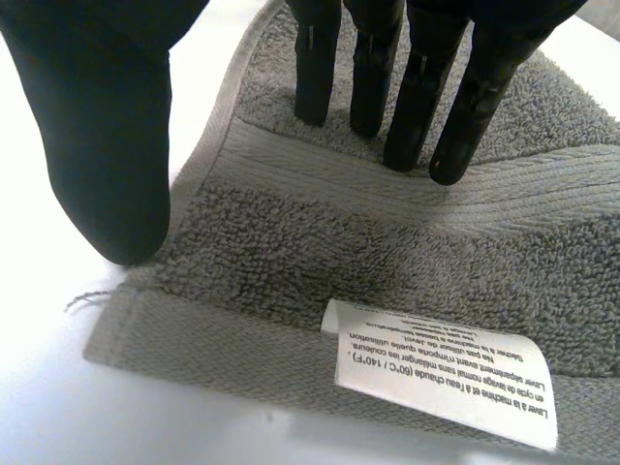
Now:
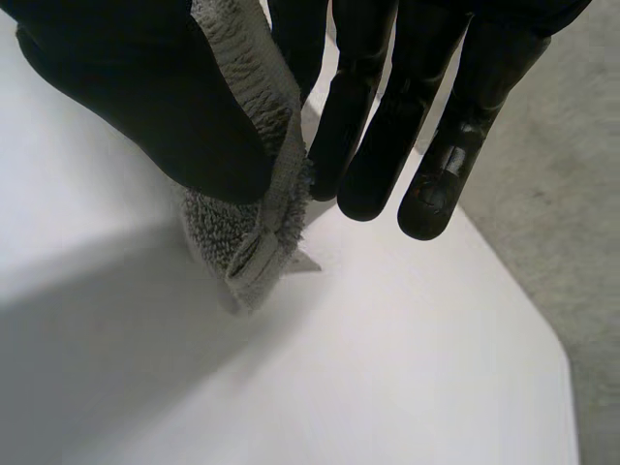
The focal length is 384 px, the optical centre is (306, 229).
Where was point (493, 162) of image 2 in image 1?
out of view
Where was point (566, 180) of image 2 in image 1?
out of view
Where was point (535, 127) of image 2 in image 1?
out of view
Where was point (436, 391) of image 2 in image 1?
out of view
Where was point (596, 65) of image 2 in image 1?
out of view
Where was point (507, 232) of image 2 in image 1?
out of view
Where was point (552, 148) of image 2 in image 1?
out of view
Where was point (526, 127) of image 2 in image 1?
out of view
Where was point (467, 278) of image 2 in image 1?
out of view
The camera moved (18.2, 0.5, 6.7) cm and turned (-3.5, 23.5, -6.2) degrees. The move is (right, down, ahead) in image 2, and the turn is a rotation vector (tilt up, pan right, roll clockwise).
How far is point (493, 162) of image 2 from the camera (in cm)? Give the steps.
Match in image 1: out of view, so can't triangulate
Depth ≈ 61.3 cm
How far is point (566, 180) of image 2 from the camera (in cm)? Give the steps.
Match in image 1: out of view, so can't triangulate
Depth ≈ 56.9 cm
